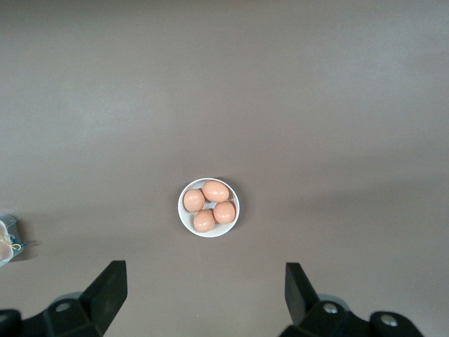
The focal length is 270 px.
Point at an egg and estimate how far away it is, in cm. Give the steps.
Position in the image: (215, 191)
Endpoints: (202, 191), (229, 191)
Span in the image = 229 - 202 = 27 px
Actual span ≈ 5.2 cm
Distance = focal length × actual span / span in the image = 270 × 5.2 / 27 = 52.0 cm
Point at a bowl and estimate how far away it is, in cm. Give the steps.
Position in the image: (186, 217)
Endpoints: (178, 207), (239, 207)
Span in the image = 239 - 178 = 61 px
Actual span ≈ 12.1 cm
Distance = focal length × actual span / span in the image = 270 × 12.1 / 61 = 53.6 cm
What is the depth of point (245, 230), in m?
0.579
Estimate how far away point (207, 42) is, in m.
0.520
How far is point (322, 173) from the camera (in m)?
0.553
